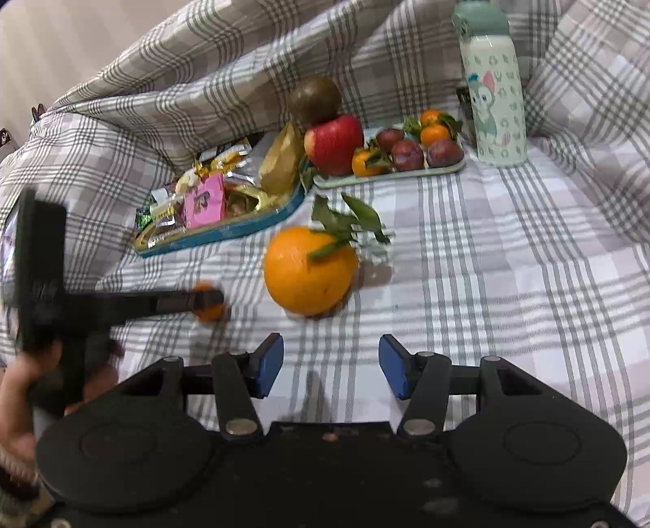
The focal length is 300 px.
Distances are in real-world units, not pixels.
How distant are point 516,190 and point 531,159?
0.227 feet

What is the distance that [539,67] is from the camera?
237mm

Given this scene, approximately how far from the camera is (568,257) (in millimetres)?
194

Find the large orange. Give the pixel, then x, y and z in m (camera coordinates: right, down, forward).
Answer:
(310,272), at (-0.015, 0.004, 0.211)

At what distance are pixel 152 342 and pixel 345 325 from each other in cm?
22.6

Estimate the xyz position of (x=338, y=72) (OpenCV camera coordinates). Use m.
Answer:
(0.008, -0.266, 0.352)

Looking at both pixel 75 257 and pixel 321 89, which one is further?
pixel 75 257

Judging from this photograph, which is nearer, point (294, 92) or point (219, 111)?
point (294, 92)

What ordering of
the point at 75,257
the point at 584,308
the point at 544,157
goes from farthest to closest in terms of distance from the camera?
the point at 75,257 → the point at 544,157 → the point at 584,308

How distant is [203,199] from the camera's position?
375mm

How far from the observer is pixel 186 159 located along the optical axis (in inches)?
20.13

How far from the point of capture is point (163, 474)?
3.8 cm

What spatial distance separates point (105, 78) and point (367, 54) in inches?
17.22

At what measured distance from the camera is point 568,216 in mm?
221

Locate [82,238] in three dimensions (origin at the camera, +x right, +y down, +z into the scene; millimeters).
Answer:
(-404, -46, 364)

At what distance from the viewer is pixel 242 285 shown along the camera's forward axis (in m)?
0.305

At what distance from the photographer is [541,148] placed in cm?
28.6

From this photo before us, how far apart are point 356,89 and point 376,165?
0.490 feet
